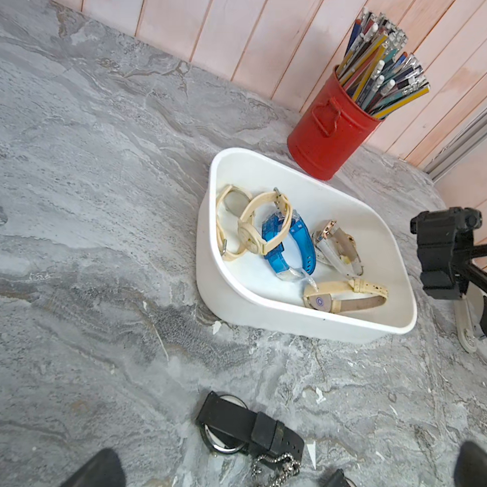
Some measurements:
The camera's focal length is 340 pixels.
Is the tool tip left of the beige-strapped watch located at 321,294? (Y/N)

Y

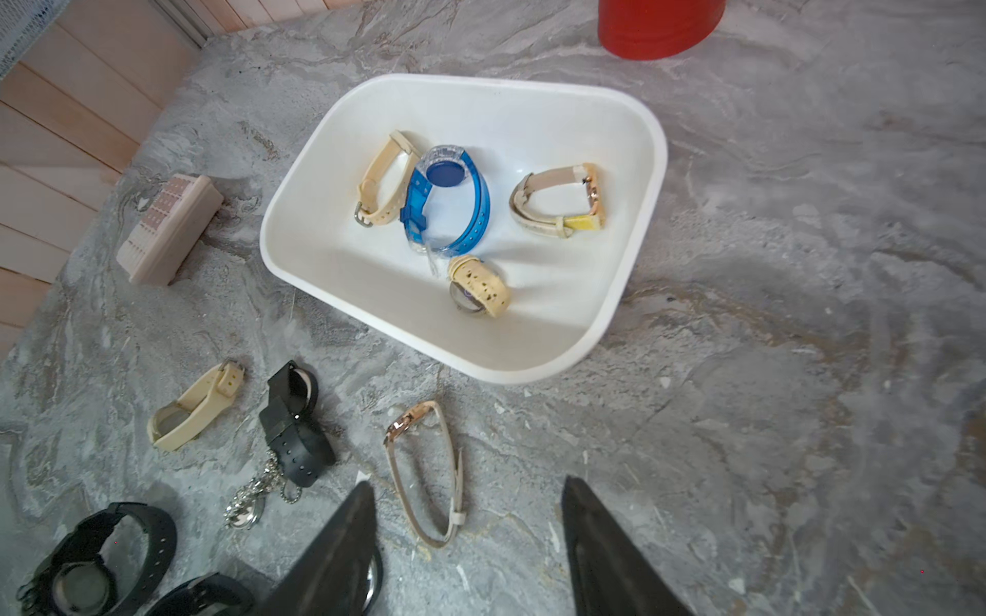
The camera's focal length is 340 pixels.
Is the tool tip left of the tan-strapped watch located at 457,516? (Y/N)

N

